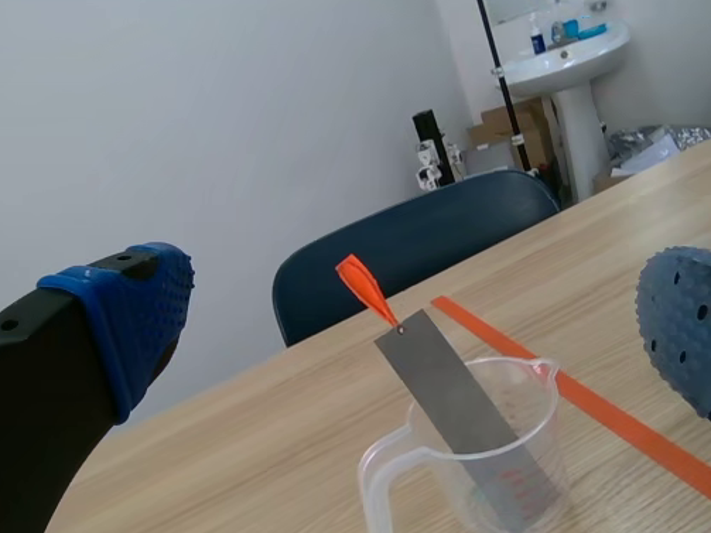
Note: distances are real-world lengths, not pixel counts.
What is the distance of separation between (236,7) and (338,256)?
1010mm

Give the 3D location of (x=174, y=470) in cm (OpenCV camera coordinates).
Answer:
(-17.8, 20.0, 54.1)

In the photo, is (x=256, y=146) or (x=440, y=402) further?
(x=256, y=146)

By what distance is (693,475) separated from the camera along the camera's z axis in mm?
332

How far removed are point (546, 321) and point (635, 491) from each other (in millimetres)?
225

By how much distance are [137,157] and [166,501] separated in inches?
35.52

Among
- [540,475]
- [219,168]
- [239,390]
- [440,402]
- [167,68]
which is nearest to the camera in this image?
[540,475]

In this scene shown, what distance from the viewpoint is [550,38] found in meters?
2.504

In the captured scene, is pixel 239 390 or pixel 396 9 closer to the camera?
pixel 239 390

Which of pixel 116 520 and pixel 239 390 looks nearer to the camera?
pixel 116 520

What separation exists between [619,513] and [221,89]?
1.347 metres

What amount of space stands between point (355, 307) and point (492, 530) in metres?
0.484

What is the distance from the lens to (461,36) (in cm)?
266.6

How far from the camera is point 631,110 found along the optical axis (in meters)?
2.481

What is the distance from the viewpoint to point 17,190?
1.031m

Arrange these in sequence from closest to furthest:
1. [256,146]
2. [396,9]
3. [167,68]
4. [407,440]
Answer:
[407,440] < [167,68] < [256,146] < [396,9]

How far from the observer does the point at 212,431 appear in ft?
1.901

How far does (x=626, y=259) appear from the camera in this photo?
595 millimetres

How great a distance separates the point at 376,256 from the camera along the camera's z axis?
2.668ft

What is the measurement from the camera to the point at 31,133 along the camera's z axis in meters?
1.056

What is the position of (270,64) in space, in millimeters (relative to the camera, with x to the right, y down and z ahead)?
(-240, -572, 1581)

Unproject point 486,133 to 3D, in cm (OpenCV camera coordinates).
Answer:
(61.7, -62.4, 261.3)

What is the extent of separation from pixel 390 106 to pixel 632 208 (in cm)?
150.8
